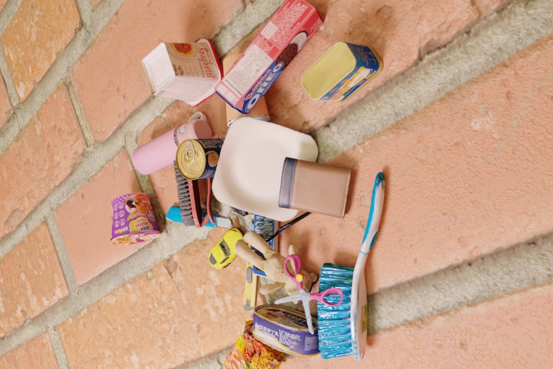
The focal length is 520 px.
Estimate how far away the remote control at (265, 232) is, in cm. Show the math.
Opposite edges: (264, 217), (264, 277)
Physical size across the view ≈ 11.2 cm
Size in the image = 277 − 217 = 60 px
Distance = focal length × physical size / size in the image = 520 × 11.2 / 60 = 97.1 cm
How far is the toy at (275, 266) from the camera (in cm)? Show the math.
Opposite edges: (237, 241), (309, 291)
Physical size across the view ≈ 15.5 cm
Size in the image = √((309 − 237)² + (291 − 241)²) = 88 px
Distance = focal length × physical size / size in the image = 520 × 15.5 / 88 = 91.6 cm
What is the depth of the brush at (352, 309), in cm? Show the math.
Opposite edges: (379, 171), (357, 359)
Physical size across the view ≈ 30.9 cm
Size in the image = √((379 − 357)² + (359 − 171)²) = 189 px
Distance = focal length × physical size / size in the image = 520 × 30.9 / 189 = 85.0 cm
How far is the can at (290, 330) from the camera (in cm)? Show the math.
Opposite edges: (252, 319), (318, 339)
Physical size across the view ≈ 12.1 cm
Size in the image = √((318 − 252)² + (339 − 319)²) = 69 px
Distance = focal length × physical size / size in the image = 520 × 12.1 / 69 = 91.2 cm
